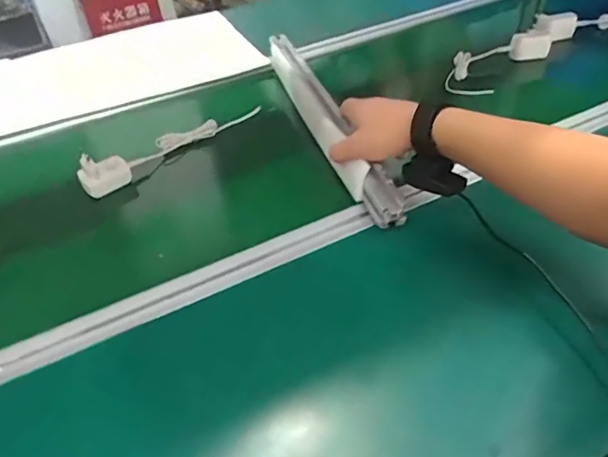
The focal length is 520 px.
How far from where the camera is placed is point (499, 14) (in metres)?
1.153

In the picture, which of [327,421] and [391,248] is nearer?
[327,421]

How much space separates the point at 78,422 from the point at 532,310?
0.421 meters

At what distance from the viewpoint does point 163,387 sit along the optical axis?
1.608 feet

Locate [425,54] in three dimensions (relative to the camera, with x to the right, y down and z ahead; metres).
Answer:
(0.382, -0.551, 1.629)

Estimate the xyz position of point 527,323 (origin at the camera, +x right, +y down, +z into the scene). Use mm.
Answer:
(202, 86, 466)

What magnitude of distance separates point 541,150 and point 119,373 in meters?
0.444

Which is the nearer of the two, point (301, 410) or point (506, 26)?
point (301, 410)

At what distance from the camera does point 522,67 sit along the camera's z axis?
2.878ft

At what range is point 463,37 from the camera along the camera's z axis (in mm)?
1505

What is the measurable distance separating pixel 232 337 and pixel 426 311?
19.1 cm

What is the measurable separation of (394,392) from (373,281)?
4.19 inches

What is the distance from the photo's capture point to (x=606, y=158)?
443mm

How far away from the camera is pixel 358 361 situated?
50.3cm

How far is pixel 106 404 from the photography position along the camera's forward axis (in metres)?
0.471

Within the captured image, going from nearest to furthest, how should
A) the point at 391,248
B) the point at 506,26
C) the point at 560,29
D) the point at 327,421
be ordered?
the point at 327,421
the point at 391,248
the point at 560,29
the point at 506,26

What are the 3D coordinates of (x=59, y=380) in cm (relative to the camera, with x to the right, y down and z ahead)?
(-22.3, 13.9, 46.9)

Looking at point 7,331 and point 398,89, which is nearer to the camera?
point 7,331

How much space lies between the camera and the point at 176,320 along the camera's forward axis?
50.7cm

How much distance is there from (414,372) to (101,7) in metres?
2.332

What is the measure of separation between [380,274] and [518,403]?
0.549 ft

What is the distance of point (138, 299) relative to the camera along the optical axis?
0.524 m

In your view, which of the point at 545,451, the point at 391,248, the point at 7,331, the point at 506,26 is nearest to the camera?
the point at 545,451
